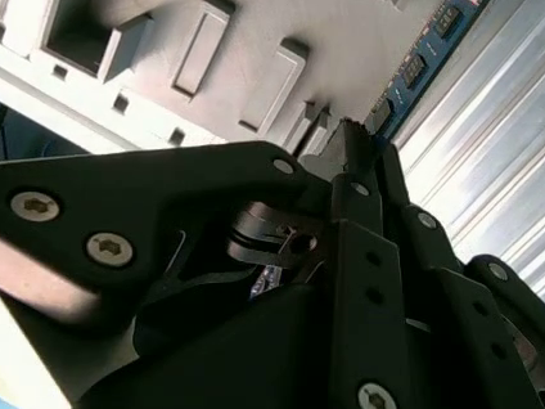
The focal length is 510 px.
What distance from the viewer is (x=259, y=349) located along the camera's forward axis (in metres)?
0.08

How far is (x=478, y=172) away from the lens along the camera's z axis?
32.1 cm

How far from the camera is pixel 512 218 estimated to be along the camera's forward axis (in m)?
0.33

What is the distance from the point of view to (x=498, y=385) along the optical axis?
0.08m

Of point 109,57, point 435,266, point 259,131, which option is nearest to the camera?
point 435,266

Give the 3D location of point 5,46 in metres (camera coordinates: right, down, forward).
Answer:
(-0.161, -0.096, 0.323)

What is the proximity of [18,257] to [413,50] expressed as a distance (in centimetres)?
12.6

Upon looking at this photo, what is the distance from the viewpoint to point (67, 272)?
0.07 metres

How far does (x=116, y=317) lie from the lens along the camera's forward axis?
3.00 inches

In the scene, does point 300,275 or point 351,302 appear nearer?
point 351,302

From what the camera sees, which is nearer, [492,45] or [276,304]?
[276,304]

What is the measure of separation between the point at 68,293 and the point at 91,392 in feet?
0.05

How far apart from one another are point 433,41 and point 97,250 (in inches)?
4.49

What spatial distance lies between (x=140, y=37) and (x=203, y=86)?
1.73 inches

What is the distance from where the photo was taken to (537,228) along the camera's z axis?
33.6 centimetres

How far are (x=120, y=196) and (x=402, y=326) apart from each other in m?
0.05

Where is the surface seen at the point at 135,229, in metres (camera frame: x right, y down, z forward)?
(-0.021, 0.004, 0.083)

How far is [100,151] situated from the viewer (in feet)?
1.15

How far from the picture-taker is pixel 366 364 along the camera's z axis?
0.07m

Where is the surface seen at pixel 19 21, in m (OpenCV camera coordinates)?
(-0.148, -0.108, 0.313)

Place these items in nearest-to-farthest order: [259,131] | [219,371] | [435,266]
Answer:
[219,371]
[435,266]
[259,131]

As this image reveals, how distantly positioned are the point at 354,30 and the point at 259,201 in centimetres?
20.3

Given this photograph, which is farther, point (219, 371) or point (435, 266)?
point (435, 266)
